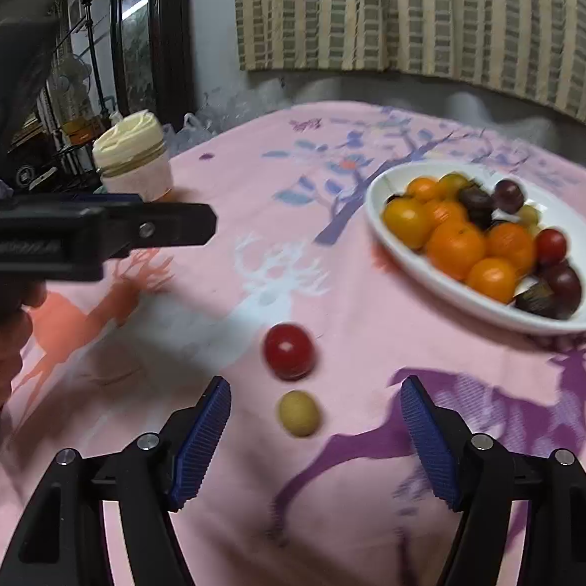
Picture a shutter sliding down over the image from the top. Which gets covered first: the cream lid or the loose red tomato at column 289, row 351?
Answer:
The cream lid.
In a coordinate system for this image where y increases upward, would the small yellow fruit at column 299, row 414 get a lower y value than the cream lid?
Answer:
Yes.
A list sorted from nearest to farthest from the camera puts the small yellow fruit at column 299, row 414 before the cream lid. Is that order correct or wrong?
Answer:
Correct.
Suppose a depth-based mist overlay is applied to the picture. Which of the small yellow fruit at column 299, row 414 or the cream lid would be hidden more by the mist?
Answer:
The cream lid.
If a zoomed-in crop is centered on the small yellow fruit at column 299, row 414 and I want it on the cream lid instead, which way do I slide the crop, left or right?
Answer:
Left.
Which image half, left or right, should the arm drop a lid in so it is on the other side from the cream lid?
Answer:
Right.
